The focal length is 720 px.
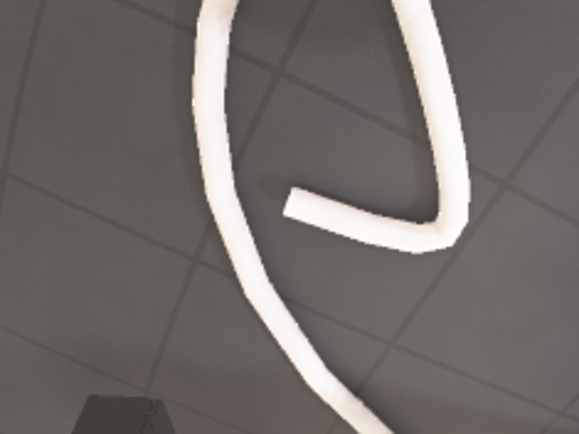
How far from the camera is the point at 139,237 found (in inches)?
6.81

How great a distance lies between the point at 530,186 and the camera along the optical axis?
14.6 cm

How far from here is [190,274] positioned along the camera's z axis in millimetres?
176

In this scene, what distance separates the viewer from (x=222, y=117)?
0.483 feet

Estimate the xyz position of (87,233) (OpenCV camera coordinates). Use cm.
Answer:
(-5.1, 0.3, 17.5)

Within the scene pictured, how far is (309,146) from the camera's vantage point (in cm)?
15.2

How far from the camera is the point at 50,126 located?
16.0 centimetres

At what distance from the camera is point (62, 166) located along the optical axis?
16.6cm

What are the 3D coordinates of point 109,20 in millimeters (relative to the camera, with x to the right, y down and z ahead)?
(-38, -40, 144)

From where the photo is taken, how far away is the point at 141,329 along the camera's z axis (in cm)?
19.0

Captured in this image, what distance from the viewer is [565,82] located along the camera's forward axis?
0.435 feet
